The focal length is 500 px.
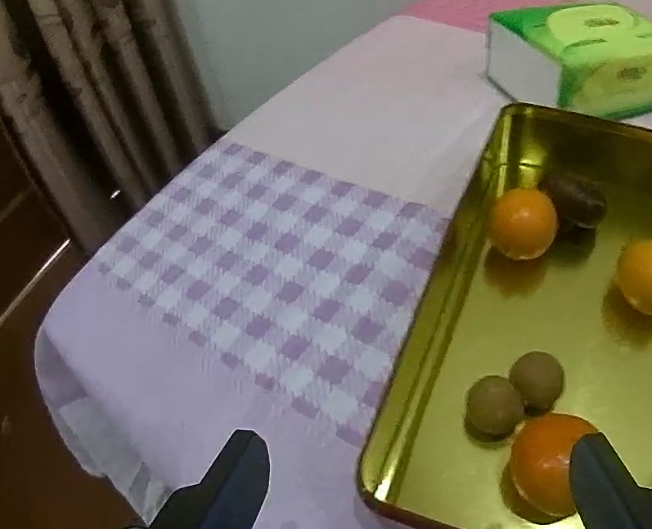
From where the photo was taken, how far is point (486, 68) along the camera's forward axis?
0.372m

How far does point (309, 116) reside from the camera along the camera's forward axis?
381mm

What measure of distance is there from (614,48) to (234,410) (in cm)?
32.7

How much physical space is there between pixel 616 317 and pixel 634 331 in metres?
0.012

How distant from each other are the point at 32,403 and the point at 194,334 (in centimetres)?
91.2

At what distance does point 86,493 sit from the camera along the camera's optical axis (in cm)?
78.6

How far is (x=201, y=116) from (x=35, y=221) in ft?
1.555

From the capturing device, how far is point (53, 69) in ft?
2.705

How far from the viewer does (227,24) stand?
0.895 m

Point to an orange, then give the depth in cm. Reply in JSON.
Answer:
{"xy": [542, 471], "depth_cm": 15.5}

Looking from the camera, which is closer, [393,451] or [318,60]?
[393,451]

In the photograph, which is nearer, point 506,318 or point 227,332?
point 506,318

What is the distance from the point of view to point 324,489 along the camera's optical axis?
0.663 feet

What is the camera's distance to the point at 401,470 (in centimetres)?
19.8

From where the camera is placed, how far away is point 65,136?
91.0cm

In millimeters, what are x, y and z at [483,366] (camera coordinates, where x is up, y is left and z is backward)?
(-47, -72, -221)

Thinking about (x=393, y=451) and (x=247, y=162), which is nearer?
(x=393, y=451)

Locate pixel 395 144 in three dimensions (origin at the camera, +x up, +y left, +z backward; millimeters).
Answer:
(83, -46, -338)
